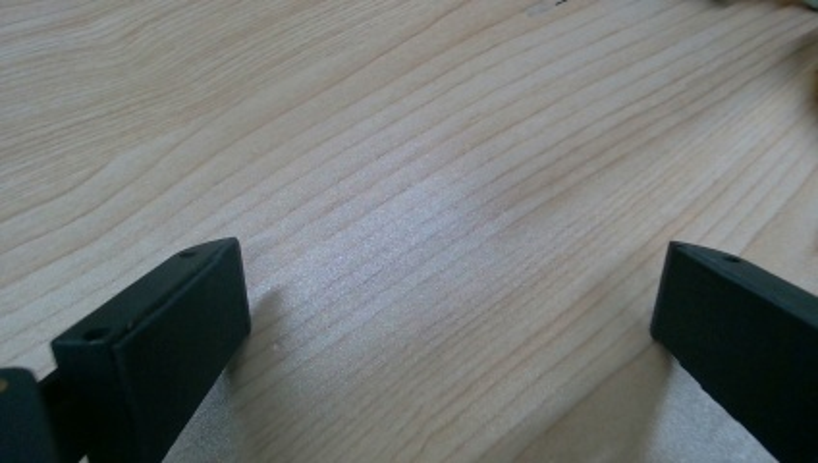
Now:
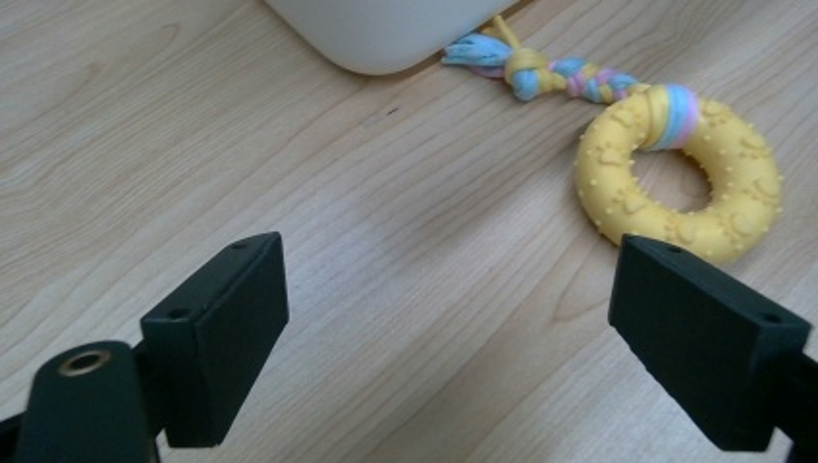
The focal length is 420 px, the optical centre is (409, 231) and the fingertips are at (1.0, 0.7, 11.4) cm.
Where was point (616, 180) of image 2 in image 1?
out of view
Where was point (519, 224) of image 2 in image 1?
[747, 132]
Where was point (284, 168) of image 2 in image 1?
[431, 49]
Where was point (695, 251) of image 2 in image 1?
out of view
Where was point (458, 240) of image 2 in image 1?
[663, 145]
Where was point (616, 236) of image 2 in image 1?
out of view
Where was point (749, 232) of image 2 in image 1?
out of view
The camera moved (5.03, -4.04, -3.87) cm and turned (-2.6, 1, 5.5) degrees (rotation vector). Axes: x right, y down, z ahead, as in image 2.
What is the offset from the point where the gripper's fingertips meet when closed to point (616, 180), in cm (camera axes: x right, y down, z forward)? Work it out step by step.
Match in image 1: out of view, so can't triangulate
Estimated depth: about 14.3 cm
Right of the camera = (x - centre x) * depth / focal length = (616 - 409) * 14.3 / 420 = 7.0 cm
Down from the camera = (y - centre y) * depth / focal length = (180 - 231) * 14.3 / 420 = -1.7 cm
From the fingertips = (right, down, depth) - fingertips = (7.0, -1.7, 14.3) - (1.0, 0.7, 11.4) = (6.0, -2.4, 2.9) cm
Between the fingers? no
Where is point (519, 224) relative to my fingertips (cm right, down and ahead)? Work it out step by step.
Match in image 1: (747, 132)
Lens distortion: small
Without the rotation = (747, 132) rotated by (2.6, -1, -5.5) degrees = (728, 81)
Parallax in x = 728 - 519 = 209 px
Pixels from centre = 728 - 409 = 319 px
Depth = (focal length * move right - pixels from centre * move ahead) / parallax = (420 * 5.03 - 319 * (-3.87)) / 209 = (2112.6 - (-1234.53)) / 209 = 3347.13 / 209 = 16.0 cm
Right of the camera = (x - centre x) * depth / focal length = (519 - 409) * 16.0 / 420 = 4.2 cm
Down from the camera = (y - centre y) * depth / focal length = (224 - 231) * 16.0 / 420 = -0.3 cm
From the fingertips = (right, down, depth) - fingertips = (4.2, -0.3, 16.0) - (1.0, 0.7, 11.4) = (3.2, -1.0, 4.6) cm
Between the fingers? no
